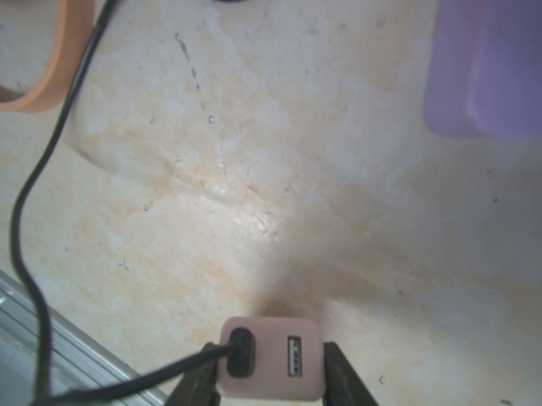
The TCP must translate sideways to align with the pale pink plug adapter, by 0.006 meters to the right.
